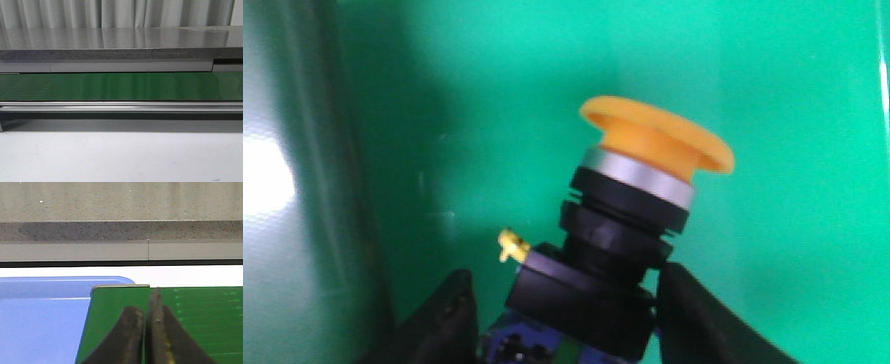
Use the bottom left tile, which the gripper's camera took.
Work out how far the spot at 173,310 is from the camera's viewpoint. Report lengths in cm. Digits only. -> 40.5
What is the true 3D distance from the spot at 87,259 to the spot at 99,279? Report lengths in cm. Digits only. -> 10.4
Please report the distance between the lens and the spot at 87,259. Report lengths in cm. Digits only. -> 64.2
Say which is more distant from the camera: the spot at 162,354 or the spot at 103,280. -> spot at 103,280
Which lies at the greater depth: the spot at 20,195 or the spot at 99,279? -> spot at 20,195
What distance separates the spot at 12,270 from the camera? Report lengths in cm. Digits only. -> 64.5
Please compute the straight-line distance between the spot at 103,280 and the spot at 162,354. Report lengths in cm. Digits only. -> 46.7
